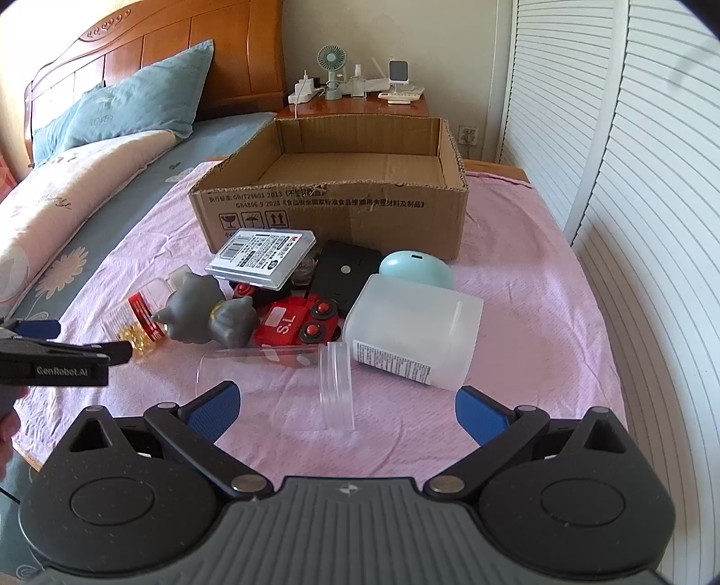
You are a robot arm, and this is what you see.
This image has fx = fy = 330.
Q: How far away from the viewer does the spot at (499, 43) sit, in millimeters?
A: 855 millimeters.
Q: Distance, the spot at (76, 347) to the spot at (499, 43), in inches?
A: 56.1 inches.
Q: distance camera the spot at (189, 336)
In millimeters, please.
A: 221 millimeters.
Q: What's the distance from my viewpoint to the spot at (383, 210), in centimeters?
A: 26.3 centimeters.
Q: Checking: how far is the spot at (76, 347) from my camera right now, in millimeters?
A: 159 millimeters.
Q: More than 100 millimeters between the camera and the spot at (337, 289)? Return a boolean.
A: True
